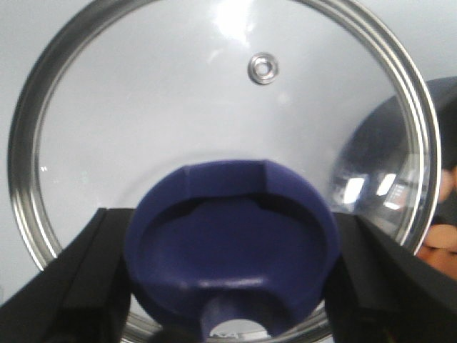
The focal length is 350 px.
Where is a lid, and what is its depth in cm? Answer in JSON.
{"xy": [138, 96], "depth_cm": 27.4}
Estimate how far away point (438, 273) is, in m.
0.08
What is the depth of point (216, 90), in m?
0.28
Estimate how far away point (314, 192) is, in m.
0.08
